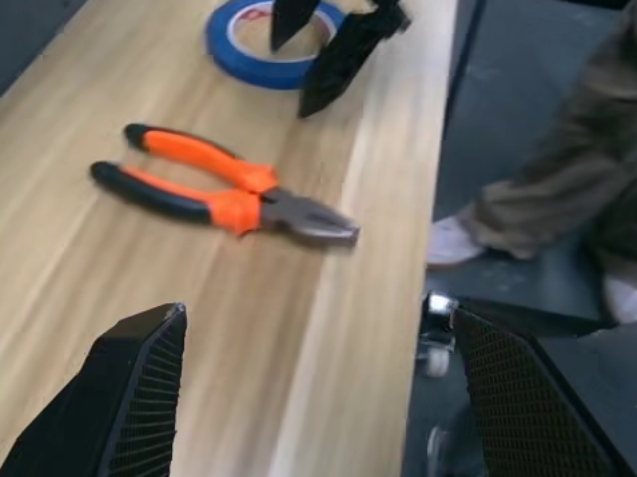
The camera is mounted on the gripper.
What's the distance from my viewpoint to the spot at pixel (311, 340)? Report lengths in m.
0.245 m
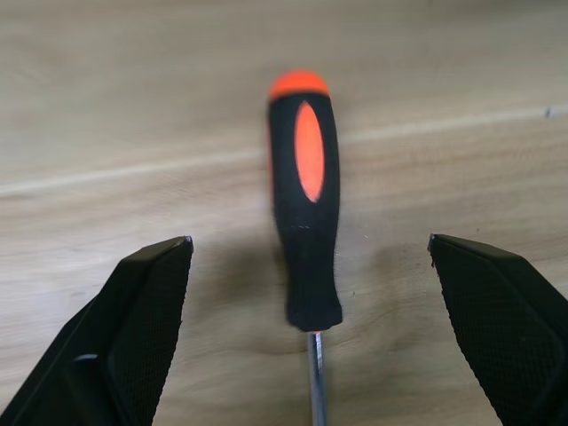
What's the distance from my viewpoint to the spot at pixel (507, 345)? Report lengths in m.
0.068 m
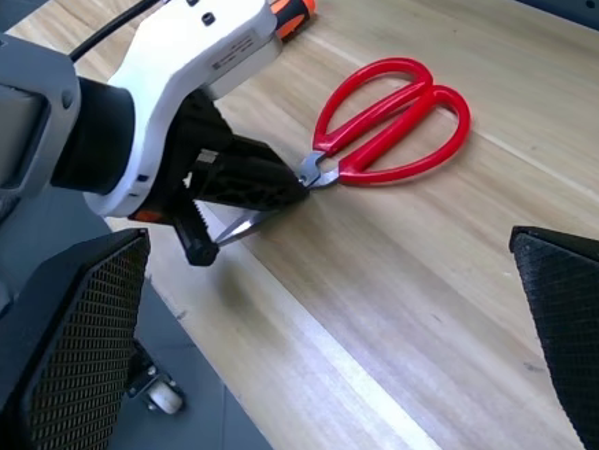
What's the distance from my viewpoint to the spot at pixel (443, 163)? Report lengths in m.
0.287 m
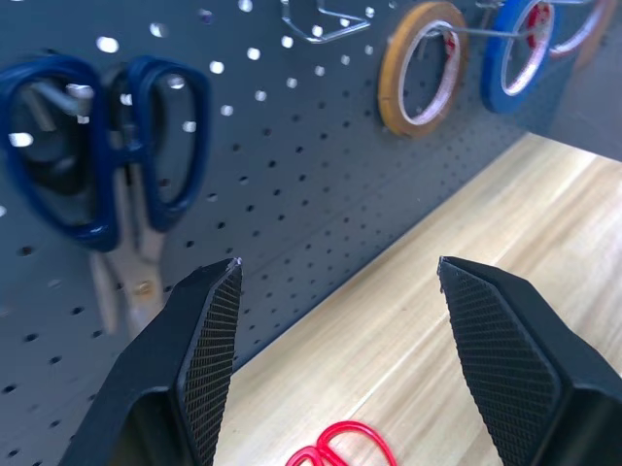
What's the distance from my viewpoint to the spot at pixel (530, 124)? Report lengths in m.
0.569 m
